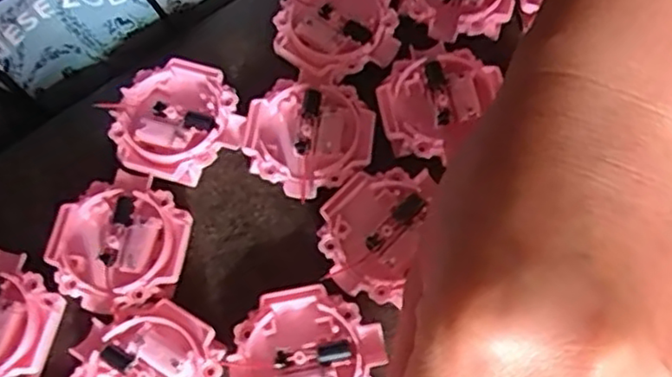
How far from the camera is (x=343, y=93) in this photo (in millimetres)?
276

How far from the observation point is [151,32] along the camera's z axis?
336 mm

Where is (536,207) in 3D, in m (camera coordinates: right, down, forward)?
(0.049, 0.005, 0.163)

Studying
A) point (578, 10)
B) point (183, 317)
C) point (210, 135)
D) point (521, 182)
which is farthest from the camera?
point (210, 135)

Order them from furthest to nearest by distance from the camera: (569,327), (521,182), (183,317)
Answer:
(183,317) → (521,182) → (569,327)

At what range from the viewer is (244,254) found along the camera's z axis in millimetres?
269

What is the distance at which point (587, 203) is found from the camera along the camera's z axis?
0.536 ft

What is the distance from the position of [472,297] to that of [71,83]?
26.7cm

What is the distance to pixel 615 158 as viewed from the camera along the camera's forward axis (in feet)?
0.569

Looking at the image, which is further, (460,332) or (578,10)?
(578,10)

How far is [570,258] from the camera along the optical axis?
15.5 cm

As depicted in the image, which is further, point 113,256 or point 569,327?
point 113,256

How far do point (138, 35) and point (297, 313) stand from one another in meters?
0.170

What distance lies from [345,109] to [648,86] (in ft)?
0.398

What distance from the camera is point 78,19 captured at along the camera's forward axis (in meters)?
0.308

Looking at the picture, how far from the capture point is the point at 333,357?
0.235 m

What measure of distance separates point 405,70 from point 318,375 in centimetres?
13.0

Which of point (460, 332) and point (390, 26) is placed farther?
point (390, 26)

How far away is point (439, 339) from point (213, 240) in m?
0.138

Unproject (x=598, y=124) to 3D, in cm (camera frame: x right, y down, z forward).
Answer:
(7.0, -1.7, 17.7)

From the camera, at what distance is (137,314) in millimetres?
246

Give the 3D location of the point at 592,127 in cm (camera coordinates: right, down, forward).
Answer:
(6.8, -1.6, 17.6)
